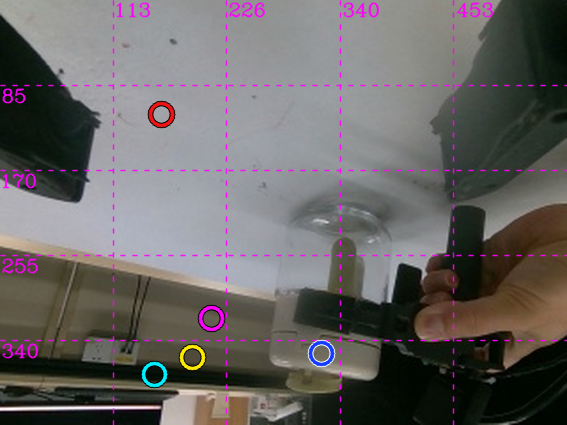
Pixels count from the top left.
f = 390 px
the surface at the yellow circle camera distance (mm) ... 1473
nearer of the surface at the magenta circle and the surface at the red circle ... surface at the red circle
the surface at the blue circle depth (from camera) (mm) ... 247
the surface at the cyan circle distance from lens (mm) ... 1388
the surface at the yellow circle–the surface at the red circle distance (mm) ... 1425
